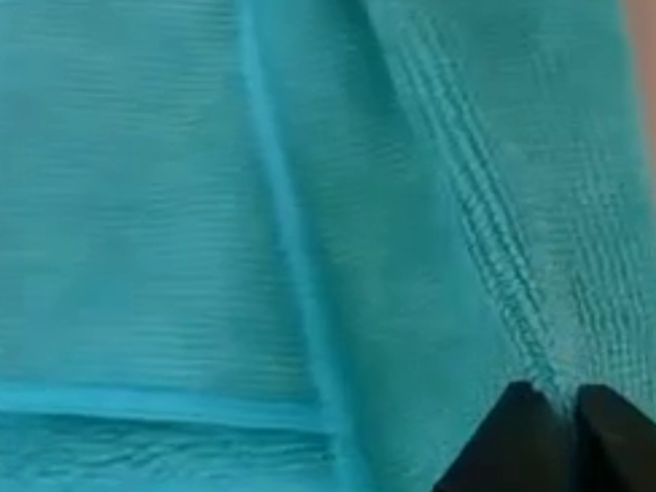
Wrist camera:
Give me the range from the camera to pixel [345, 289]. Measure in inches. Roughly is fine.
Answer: Pixel [345, 289] sits 6 in from the camera.
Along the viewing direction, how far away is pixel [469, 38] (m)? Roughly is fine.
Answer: The range from the camera to pixel [469, 38] is 0.15 m.
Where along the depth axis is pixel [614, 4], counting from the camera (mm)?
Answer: The camera is separated from pixel [614, 4] by 154 mm.
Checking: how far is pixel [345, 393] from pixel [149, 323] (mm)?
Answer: A straight line from pixel [345, 393] to pixel [149, 323] would be 34 mm long.
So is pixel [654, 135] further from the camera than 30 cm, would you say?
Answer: No.
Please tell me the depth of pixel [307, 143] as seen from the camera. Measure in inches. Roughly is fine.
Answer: The z-distance from the camera to pixel [307, 143] is 6 in.
